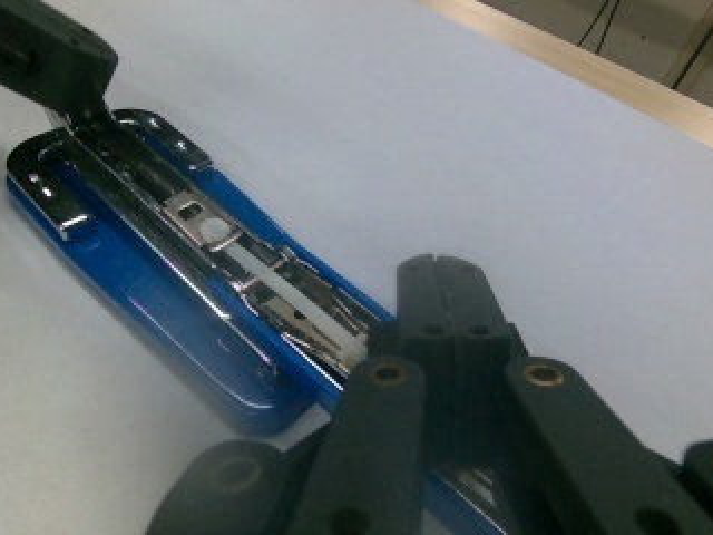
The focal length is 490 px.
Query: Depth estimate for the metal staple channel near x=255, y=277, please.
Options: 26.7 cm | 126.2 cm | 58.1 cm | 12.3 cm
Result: 12.3 cm
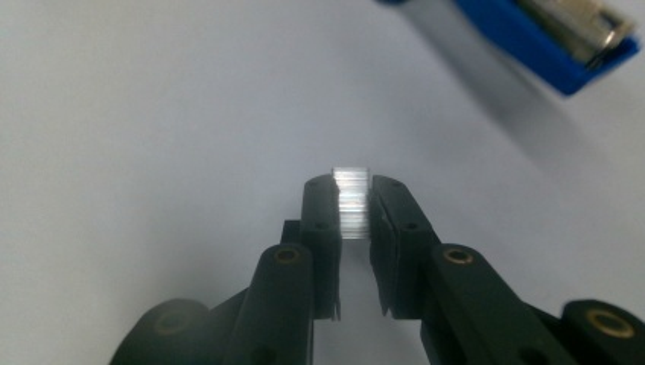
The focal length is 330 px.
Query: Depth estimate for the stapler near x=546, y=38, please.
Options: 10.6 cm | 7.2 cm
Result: 10.6 cm
